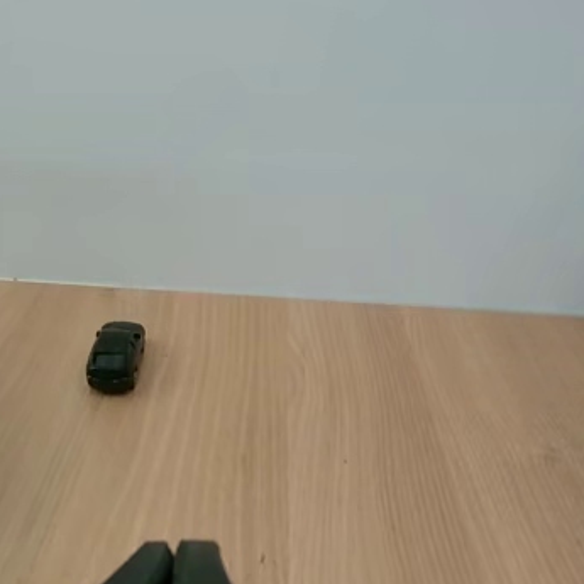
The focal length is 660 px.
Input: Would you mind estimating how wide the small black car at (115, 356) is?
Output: approximately 3.0 centimetres
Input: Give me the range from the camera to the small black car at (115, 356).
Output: approximately 37.6 centimetres
